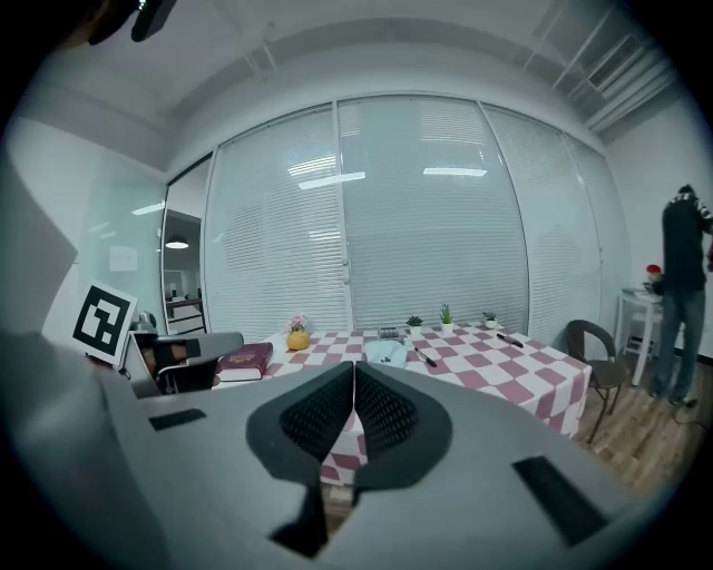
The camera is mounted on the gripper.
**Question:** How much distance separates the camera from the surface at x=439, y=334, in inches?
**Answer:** Approx. 27.4 inches.

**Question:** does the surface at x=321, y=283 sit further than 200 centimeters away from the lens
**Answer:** No.

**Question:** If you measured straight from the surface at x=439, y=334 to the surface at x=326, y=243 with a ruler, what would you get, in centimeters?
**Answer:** Approx. 73.5 centimeters.

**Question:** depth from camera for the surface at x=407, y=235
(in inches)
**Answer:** Approx. 33.8 inches.

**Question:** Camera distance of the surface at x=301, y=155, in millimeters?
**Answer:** Approx. 922 millimeters.

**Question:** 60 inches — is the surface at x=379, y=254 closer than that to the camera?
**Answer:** Yes.

